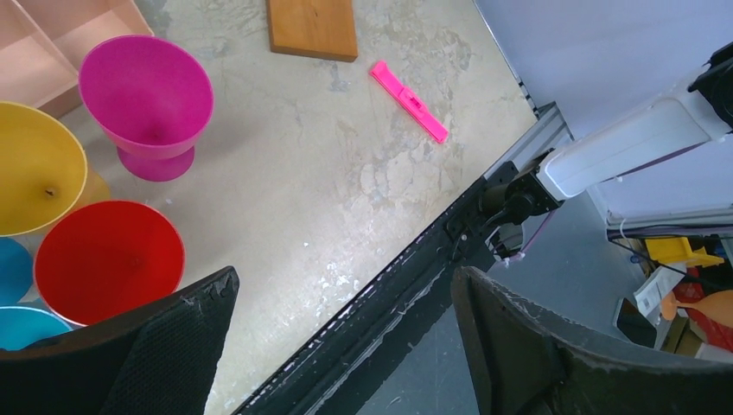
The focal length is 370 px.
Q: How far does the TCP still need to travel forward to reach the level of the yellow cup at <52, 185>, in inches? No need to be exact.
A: 6 in.
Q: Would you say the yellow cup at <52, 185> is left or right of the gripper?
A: Left.
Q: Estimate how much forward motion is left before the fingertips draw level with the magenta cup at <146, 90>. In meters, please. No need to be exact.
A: 0.21 m.
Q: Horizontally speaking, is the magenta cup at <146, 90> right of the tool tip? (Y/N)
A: N.
